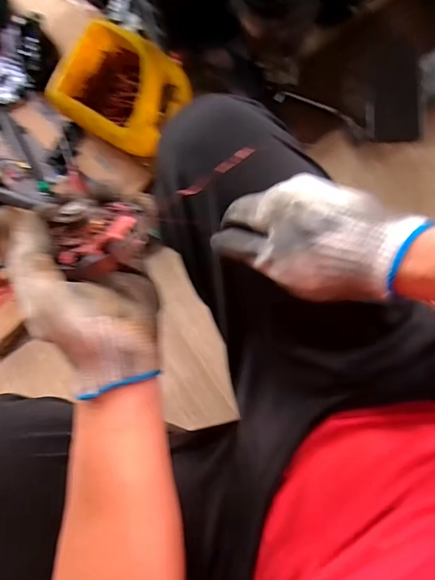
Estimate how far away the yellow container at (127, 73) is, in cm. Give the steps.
Edges: (67, 52), (169, 119)
True size: about 22.5 cm
Size in the image = sqrt((169 - 67)^2 + (119 - 52)^2) = 122 px
Focal length: about 410 px
Depth = focal length * true size / size in the image = 410 * 22.5 / 122 = 75.6 cm
